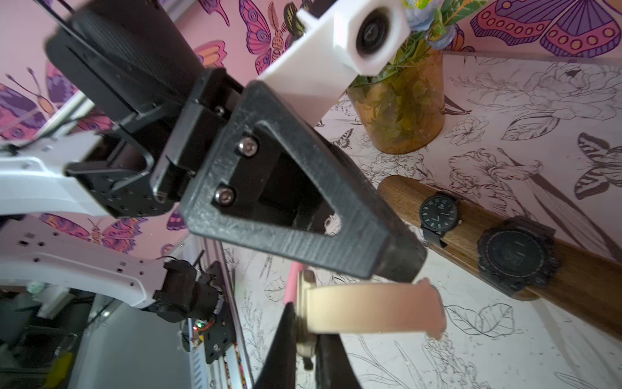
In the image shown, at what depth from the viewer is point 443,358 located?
255 mm

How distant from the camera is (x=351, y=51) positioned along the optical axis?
104 mm

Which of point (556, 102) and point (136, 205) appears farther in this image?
point (556, 102)

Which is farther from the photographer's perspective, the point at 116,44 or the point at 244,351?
the point at 244,351

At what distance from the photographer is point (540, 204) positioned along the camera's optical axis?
280 millimetres

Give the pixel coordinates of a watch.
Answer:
[366,308]

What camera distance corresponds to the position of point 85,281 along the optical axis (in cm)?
30.7

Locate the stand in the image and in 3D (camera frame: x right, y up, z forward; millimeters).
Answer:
[470, 232], at (175, -42, 232)

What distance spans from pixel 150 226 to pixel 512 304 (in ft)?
2.671

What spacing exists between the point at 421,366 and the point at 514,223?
0.188m

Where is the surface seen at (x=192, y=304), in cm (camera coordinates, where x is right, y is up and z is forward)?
(-21.8, -20.6, 42.5)

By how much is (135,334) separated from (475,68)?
3.315 ft

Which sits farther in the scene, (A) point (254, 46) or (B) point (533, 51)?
(A) point (254, 46)

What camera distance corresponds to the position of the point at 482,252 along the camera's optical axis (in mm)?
208

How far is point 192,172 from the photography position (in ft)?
0.324

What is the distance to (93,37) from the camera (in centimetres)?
11.3

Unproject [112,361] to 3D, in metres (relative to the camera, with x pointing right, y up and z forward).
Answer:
(-0.515, -0.427, 0.584)

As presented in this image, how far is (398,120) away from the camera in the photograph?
14.83 inches

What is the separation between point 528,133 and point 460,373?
328mm
